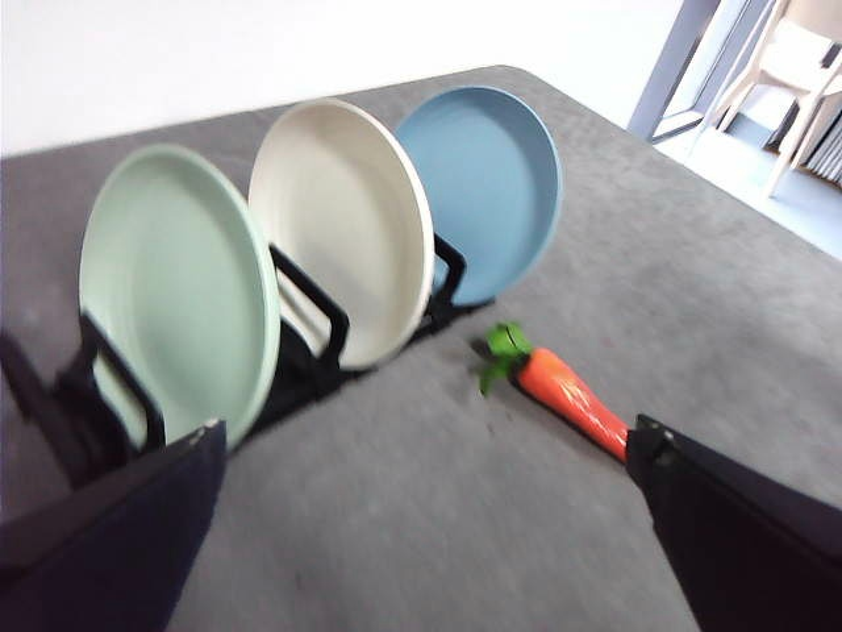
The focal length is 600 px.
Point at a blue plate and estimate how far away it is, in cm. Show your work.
Position in the image: (480, 150)
Endpoints: (457, 89), (522, 274)
Apparent size = √((522 − 457)² + (274 − 89)²) = 196 px
True size ≈ 19.2 cm
Distance from the camera = focal length × true size ÷ apparent size = 600 × 19.2 ÷ 196 = 58.8 cm
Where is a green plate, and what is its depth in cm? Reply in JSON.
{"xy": [176, 273], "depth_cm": 41.8}
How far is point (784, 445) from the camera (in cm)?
56.7
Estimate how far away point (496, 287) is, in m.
0.557
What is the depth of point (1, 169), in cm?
62.0
